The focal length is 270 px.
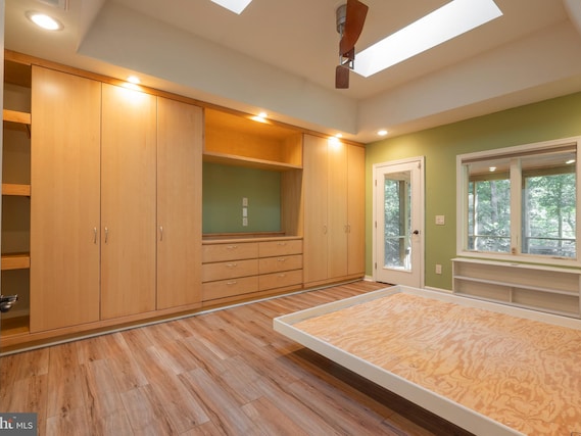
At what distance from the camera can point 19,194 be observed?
2266 millimetres

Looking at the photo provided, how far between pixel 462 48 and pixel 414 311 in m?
2.87

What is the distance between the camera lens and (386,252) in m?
4.82

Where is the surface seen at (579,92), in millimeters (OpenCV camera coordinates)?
(3185, -1383, 2993)

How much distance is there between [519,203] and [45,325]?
206 inches

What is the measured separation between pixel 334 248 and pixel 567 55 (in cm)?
347

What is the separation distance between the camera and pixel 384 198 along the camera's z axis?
4.82 meters

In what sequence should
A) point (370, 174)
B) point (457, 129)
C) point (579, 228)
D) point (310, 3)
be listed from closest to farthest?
point (310, 3)
point (579, 228)
point (457, 129)
point (370, 174)

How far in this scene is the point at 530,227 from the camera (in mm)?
3432

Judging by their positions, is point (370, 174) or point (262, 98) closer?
point (262, 98)

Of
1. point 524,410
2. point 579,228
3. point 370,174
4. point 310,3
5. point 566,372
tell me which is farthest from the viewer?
point 370,174

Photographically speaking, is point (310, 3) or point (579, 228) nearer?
point (310, 3)

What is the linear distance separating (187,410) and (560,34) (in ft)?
14.5

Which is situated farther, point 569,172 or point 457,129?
point 457,129

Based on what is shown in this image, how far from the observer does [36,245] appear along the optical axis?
2.33 m

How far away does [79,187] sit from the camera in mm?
2523

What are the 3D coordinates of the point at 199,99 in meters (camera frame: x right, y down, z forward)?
(-1.04, -1.36, 3.17)

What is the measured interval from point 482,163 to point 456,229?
3.17 feet

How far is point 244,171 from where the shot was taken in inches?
169

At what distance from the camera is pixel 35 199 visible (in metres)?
2.34

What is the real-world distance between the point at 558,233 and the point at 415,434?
322 centimetres

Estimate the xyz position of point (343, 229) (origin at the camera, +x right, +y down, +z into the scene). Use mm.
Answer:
(925, 196, 4761)

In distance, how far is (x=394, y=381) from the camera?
58.7 inches
